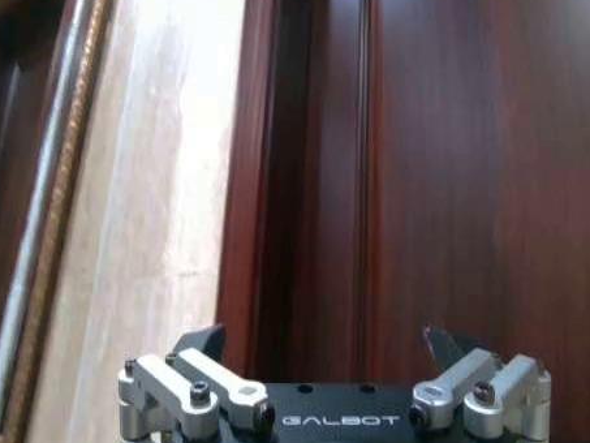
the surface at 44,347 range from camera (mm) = 812
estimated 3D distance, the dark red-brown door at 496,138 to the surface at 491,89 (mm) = 65
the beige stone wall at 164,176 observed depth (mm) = 875
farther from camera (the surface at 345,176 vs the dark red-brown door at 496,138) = surface at 345,176
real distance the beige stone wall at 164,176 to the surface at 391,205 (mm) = 467
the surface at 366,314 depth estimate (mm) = 672
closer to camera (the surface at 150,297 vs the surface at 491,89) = surface at 491,89
